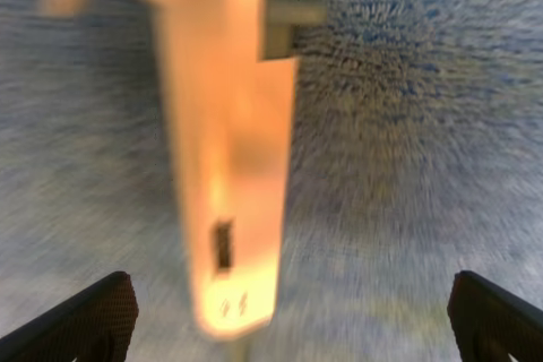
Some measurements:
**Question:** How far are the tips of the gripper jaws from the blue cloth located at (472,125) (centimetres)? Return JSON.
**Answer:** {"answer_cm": 7.7}

